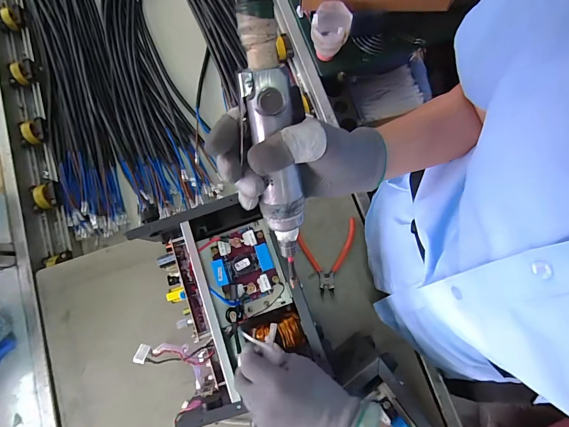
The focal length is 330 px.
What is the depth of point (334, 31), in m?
0.58
